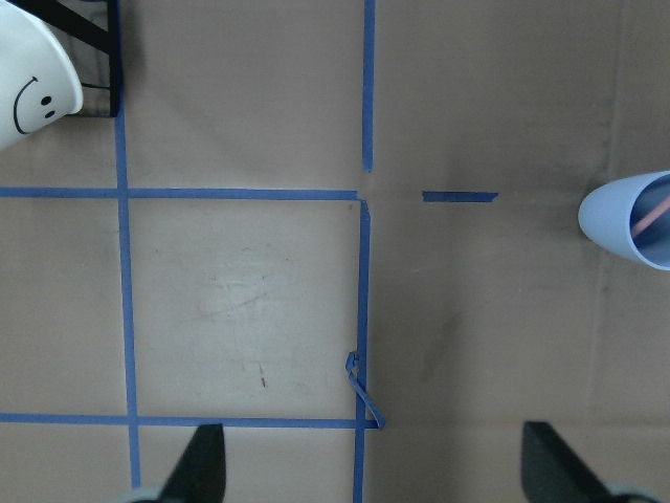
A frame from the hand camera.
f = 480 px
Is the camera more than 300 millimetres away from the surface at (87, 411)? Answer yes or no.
Yes
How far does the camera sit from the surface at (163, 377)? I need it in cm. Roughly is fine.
51 centimetres
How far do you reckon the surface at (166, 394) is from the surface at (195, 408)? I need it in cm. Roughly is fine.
3 centimetres
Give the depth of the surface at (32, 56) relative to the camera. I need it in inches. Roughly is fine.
14 inches
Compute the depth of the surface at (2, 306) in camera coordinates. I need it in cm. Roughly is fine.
50 centimetres
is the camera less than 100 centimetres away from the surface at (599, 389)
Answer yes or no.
Yes
